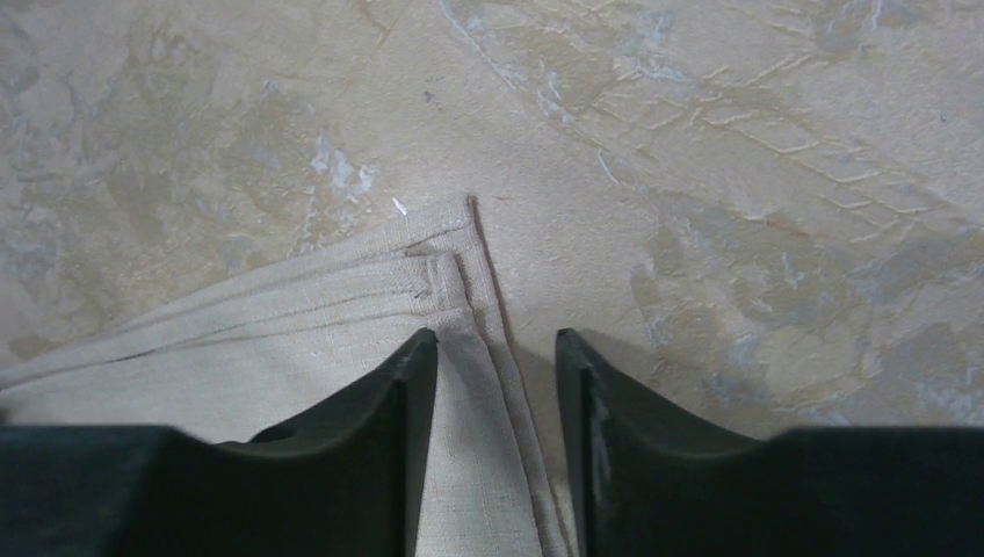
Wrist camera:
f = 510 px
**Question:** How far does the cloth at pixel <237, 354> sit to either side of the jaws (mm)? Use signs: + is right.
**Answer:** -98

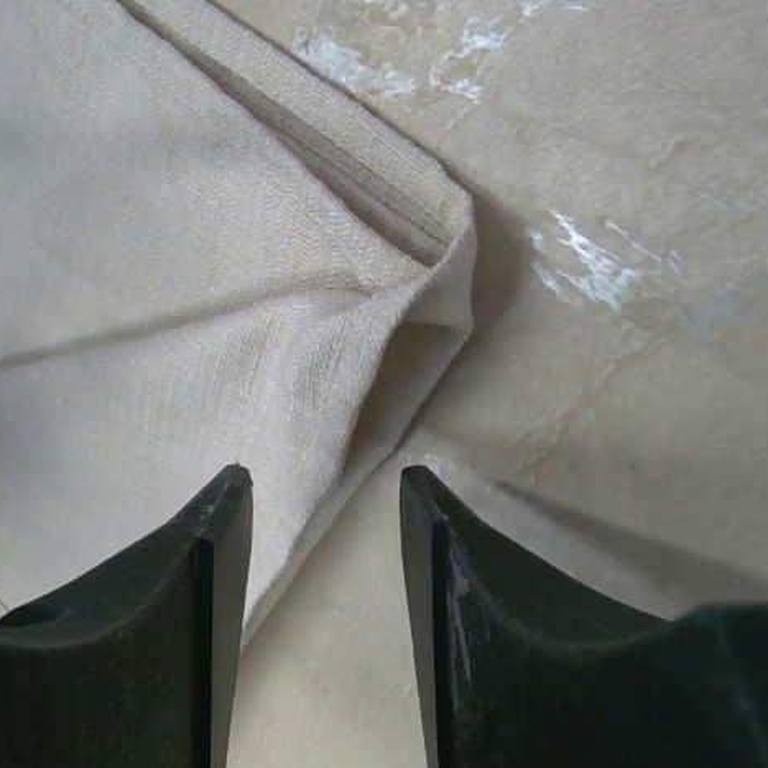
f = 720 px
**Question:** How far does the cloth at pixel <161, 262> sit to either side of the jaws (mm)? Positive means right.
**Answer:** -47

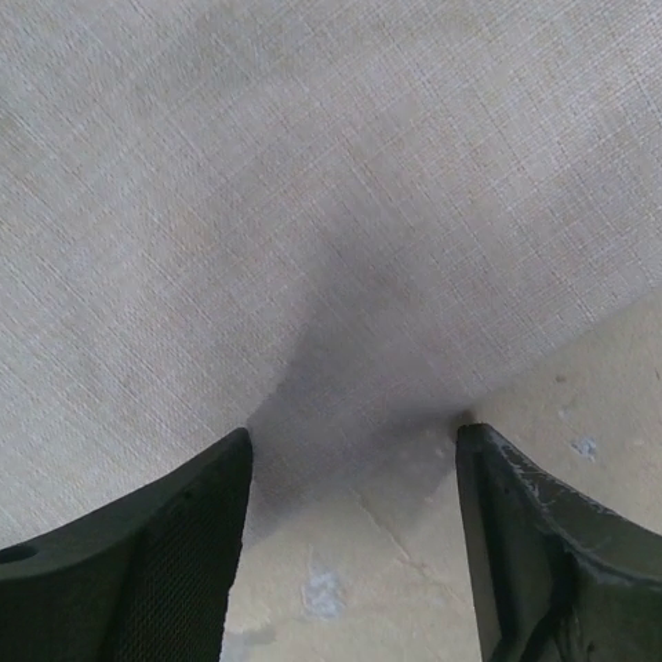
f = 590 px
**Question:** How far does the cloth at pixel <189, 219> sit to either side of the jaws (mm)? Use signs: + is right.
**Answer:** -37

